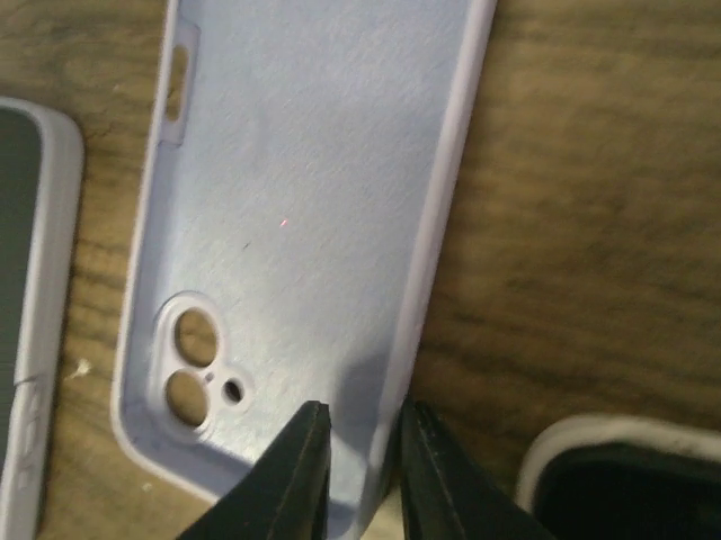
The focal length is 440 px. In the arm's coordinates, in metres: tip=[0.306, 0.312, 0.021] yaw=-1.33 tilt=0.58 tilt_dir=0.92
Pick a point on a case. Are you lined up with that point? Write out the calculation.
Case: pixel (299, 180)
Going straight down, the gripper lands at: (368, 425)
Error right in the image ≈ -0.019 m
Error up in the image ≈ 0.056 m
Image right, in the arm's axes = (cos(yaw), sin(yaw)) = (cos(-1.33), sin(-1.33)) = (0.238, -0.971)
Image up, in the arm's axes = (-sin(yaw), cos(yaw)) = (0.971, 0.238)
Move = error right * image right + error up * image up = -0.019 * (0.238, -0.971) + 0.056 * (0.971, 0.238) = (0.050, 0.032) m
New position = tip + move = (0.306, 0.312) + (0.050, 0.032) = (0.356, 0.344) m
Length of the move = sqrt(0.050^2 + 0.032^2) = 0.059 m
Lined up (within 0.02 m)? 0.059 >= 0.02, so no
